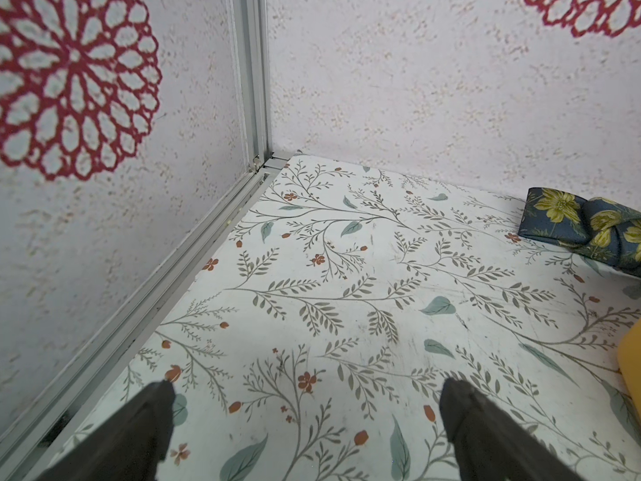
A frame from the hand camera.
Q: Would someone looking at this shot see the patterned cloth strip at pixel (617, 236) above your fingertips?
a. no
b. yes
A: b
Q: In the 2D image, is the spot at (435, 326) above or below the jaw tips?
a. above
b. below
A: a
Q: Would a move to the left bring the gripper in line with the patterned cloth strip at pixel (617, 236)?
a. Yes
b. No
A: b
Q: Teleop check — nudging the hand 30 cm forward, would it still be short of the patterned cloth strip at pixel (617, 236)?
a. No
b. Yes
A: a
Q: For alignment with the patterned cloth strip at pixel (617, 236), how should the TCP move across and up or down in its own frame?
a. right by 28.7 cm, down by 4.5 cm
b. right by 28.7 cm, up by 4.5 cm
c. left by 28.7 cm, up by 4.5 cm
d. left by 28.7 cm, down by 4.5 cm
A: a
